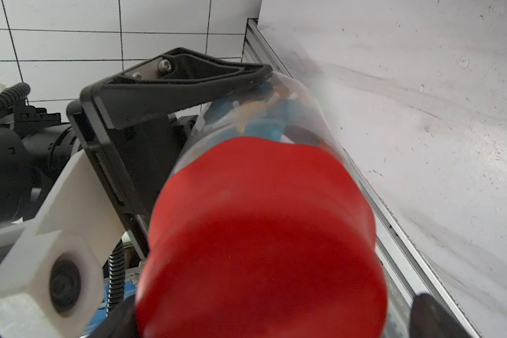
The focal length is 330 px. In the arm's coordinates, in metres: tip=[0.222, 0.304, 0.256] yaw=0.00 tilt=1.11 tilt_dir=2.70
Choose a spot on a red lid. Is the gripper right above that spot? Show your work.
Red lid: at (261, 306)
Spot straight below the gripper: (281, 311)
Gap right in the picture: about 0.012 m (measured parallel to the ground, though from here the point appears left of the landing spot)
Gap up in the picture: about 0.012 m
Picture right, in the arm's axes = (cos(yaw), sin(yaw)) = (cos(0.00), sin(0.00)) = (1.000, 0.000)
Picture up, in the arm's axes = (-sin(yaw), cos(yaw)) = (0.000, 1.000)
Move = gap right * picture right + gap up * picture up = 0.012 * (1.000, 0.000) + 0.012 * (0.000, 1.000) = (0.012, 0.012) m
Goal = tip + move = (0.222, 0.304) + (0.012, 0.012) = (0.234, 0.316) m
Distance to move = sqrt(0.012^2 + 0.012^2) = 0.017 m
Lined up (within 0.02 m)? 0.017 < 0.02, so yes
